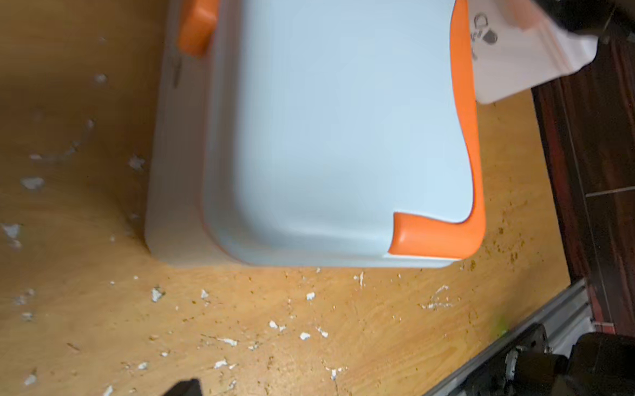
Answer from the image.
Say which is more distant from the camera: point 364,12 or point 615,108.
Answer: point 615,108
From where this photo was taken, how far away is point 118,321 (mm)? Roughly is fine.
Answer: 236 mm
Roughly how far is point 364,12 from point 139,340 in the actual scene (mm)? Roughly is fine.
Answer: 219 mm
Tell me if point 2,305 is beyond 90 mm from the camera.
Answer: yes
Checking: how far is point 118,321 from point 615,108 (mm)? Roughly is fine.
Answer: 732 mm
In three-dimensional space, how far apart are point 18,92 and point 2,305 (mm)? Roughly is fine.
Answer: 108 mm
